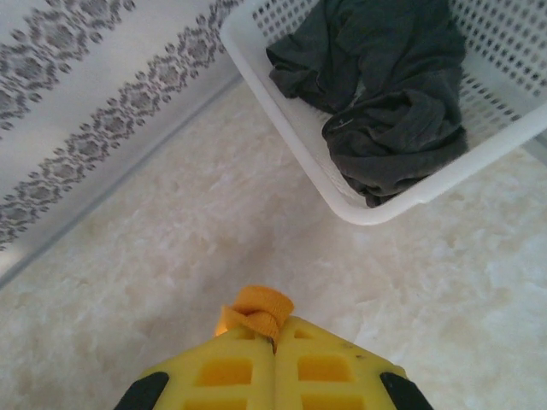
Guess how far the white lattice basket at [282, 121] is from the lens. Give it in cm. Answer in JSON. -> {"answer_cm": 34.6}
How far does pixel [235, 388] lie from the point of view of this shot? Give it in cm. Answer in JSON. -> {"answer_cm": 5.9}
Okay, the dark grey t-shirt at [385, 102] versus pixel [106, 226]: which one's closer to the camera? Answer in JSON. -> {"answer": "dark grey t-shirt at [385, 102]"}
